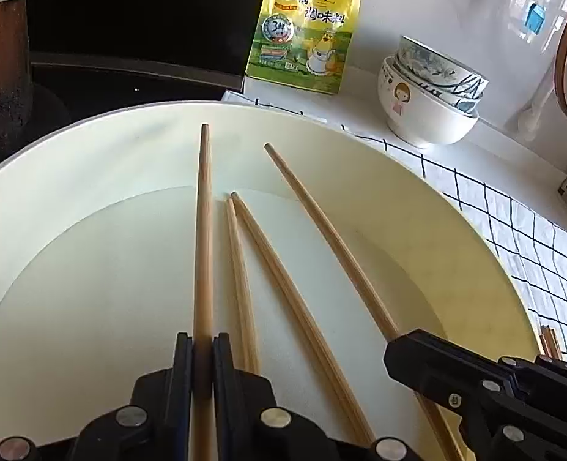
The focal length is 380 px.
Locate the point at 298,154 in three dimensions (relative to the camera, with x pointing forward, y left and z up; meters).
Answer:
(0.230, -0.010, 0.047)

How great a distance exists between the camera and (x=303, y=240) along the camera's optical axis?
0.228 m

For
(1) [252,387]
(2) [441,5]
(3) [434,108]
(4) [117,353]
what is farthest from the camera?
(2) [441,5]

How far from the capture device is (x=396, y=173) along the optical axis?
22.4 centimetres

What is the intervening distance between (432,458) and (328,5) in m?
0.457

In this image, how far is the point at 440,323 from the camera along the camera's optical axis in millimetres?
225

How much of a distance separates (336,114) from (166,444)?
1.360ft

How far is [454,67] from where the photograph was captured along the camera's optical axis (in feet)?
1.126

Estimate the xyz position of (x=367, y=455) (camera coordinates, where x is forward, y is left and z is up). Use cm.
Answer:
(6.9, -2.0, -4.7)

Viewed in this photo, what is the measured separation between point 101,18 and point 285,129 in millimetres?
279

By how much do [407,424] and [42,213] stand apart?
0.710 feet

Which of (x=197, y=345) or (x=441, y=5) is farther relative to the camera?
(x=441, y=5)

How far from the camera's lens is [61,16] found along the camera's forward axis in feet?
1.032

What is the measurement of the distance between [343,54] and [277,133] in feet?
0.940

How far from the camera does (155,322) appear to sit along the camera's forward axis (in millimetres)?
163

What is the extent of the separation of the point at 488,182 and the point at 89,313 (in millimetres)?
511

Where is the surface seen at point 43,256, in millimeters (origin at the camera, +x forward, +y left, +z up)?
(163, 122, -13)

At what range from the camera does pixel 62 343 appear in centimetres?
14.0

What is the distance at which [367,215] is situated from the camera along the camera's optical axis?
0.801 ft

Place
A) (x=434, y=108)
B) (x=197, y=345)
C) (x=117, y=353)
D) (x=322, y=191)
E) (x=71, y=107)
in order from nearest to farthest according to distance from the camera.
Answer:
1. (x=197, y=345)
2. (x=117, y=353)
3. (x=322, y=191)
4. (x=71, y=107)
5. (x=434, y=108)

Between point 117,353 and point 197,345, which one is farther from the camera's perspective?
point 117,353

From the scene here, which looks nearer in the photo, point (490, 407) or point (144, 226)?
point (490, 407)

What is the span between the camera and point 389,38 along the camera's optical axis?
1.455 feet
